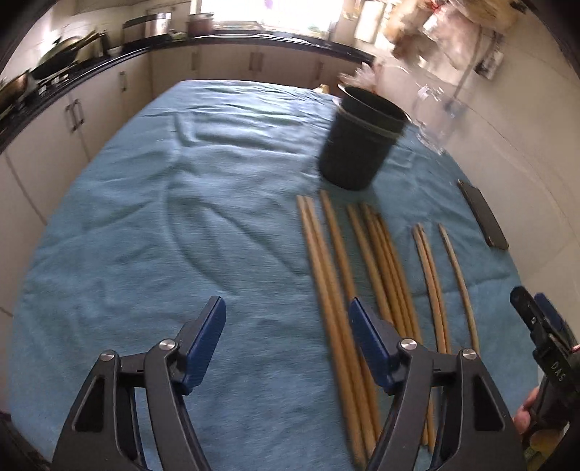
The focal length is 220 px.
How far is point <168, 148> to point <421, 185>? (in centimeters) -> approx 36.9 cm
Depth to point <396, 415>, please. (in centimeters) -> It's 4.2 cm away.
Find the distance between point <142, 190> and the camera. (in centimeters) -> It's about 18.9 cm away.
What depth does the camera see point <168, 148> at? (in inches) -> It's 9.2 in away.
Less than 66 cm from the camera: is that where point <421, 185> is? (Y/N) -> Y
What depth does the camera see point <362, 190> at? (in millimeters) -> Estimated at 253 mm.
